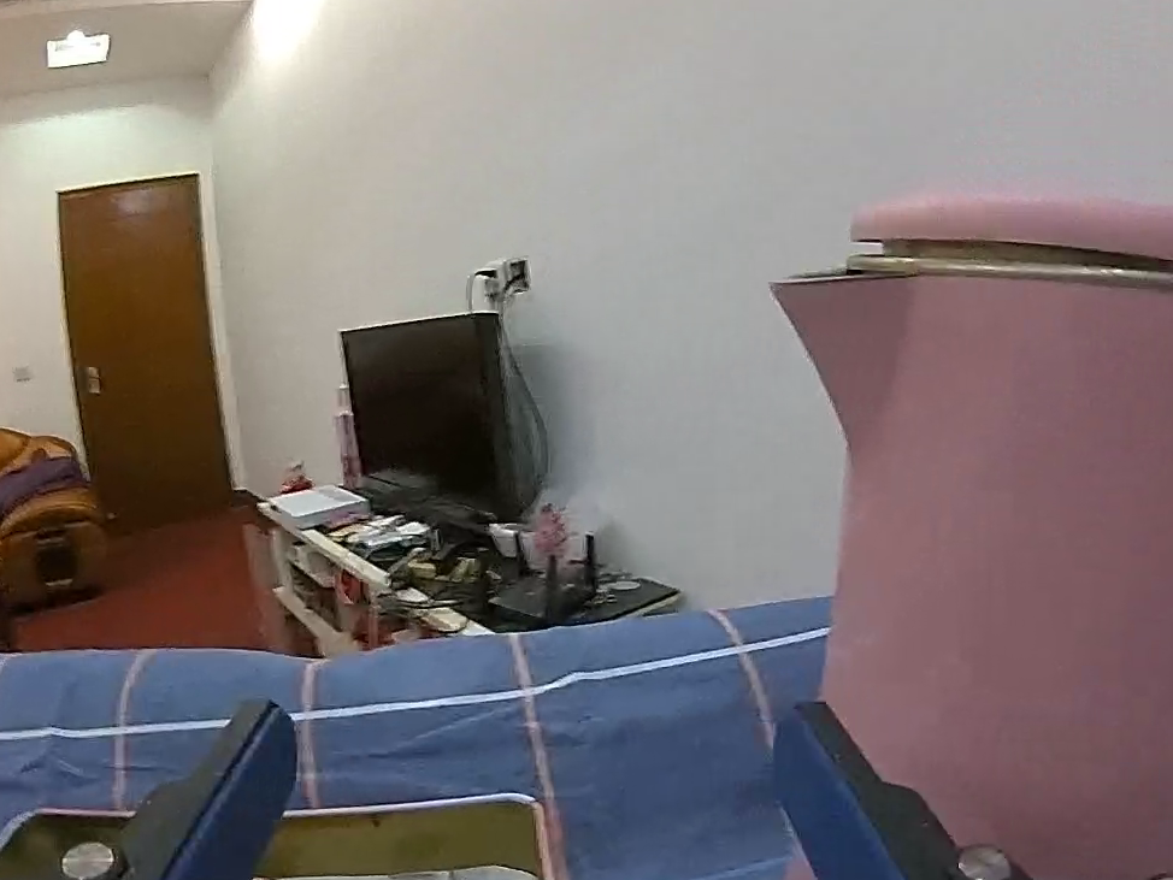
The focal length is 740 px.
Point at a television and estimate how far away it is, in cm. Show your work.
Pixel: (425, 382)
Opposite edges: (419, 320), (445, 518)
Size in pixels = √((445 − 419)² + (518 − 320)²) = 200 px
Physical size ≈ 47.2 cm
Distance = focal length × physical size ÷ size in pixels = 740 × 47.2 ÷ 200 = 174.6 cm
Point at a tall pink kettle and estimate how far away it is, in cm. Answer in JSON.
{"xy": [1101, 414], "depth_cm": 9.5}
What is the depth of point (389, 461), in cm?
197.8
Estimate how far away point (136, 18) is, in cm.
272.5
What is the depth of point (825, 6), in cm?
83.1
